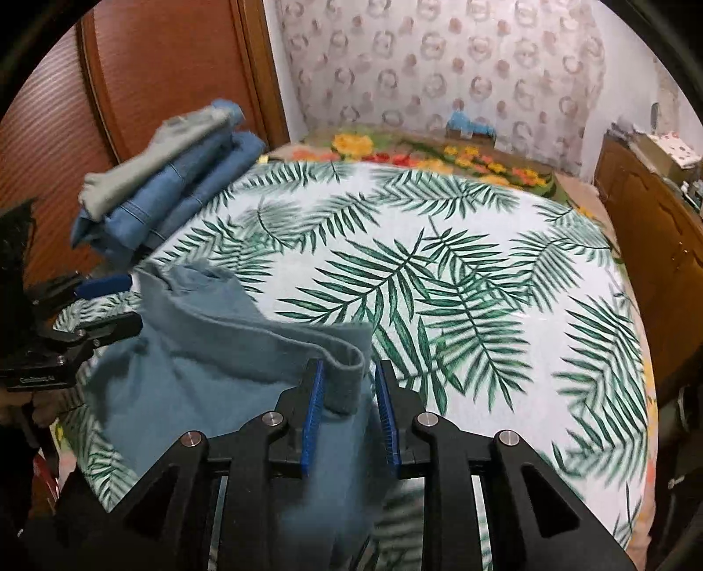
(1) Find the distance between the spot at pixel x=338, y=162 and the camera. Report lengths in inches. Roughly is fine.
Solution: 14 in.
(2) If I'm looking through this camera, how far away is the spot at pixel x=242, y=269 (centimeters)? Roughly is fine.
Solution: 23 cm.
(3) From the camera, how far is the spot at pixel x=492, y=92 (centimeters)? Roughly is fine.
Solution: 121 cm.
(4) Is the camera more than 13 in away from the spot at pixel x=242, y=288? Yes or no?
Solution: No.
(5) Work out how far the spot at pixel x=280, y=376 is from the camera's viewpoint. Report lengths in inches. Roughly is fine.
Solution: 6 in.
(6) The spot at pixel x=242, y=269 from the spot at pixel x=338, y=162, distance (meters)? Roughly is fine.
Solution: 0.22 m.
